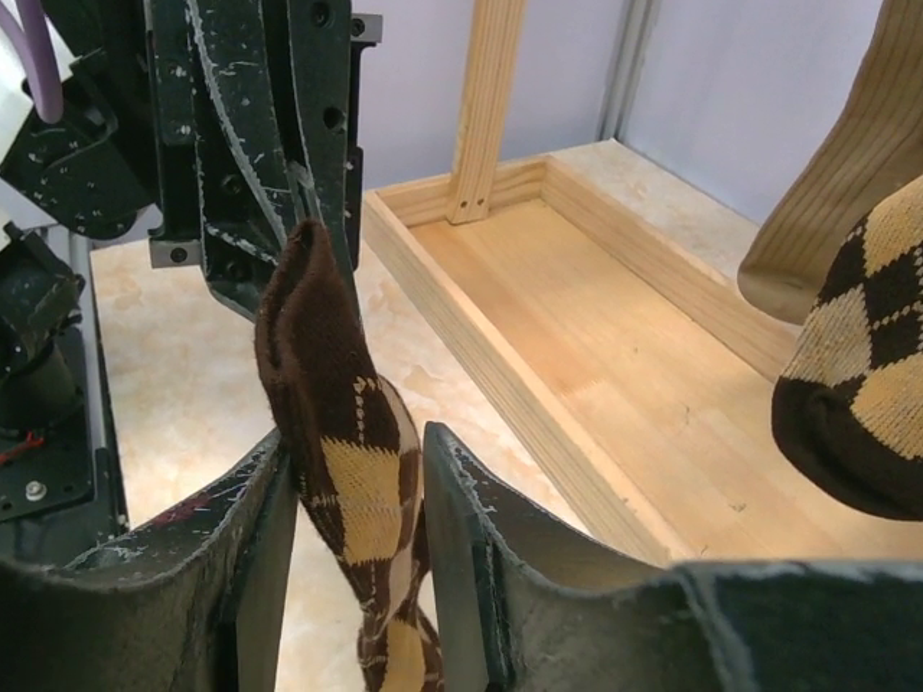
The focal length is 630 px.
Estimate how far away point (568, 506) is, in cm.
43.3
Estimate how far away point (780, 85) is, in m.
0.668
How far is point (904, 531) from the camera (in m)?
0.408
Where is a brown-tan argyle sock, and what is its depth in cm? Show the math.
Pixel: (880, 395)
Edge pixels: (880, 203), (880, 515)
Size in pixels = 515 - 203 = 312 px
Actual size ≈ 10.8 cm
Distance = focal length · actual size / size in pixels = 630 · 10.8 / 312 = 21.8 cm
